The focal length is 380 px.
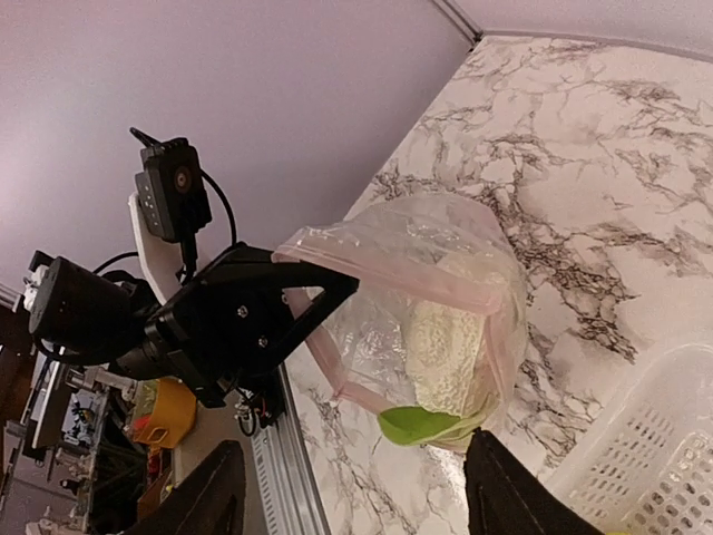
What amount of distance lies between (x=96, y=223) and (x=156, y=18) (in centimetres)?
41.1

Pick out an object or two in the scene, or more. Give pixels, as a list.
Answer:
- white cauliflower (451,340)

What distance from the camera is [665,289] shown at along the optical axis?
238mm

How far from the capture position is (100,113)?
0.568 metres

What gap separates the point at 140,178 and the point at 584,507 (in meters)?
0.316

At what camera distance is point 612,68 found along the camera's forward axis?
0.354 m

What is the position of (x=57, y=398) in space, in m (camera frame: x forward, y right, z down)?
(0.803, -0.797, 0.368)

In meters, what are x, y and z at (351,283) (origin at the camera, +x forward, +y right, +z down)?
(0.192, 0.002, 0.010)

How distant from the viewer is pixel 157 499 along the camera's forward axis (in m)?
1.232

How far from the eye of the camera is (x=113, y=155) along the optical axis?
2.001 ft

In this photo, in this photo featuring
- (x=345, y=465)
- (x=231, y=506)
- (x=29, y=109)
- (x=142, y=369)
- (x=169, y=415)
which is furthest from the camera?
(x=169, y=415)

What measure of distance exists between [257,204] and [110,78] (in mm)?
384

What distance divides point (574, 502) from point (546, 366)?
0.154 metres

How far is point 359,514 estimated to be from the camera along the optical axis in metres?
0.382

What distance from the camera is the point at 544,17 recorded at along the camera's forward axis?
0.458 meters

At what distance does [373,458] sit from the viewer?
1.345 feet

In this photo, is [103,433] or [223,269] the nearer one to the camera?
[223,269]

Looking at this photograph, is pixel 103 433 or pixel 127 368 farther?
pixel 103 433
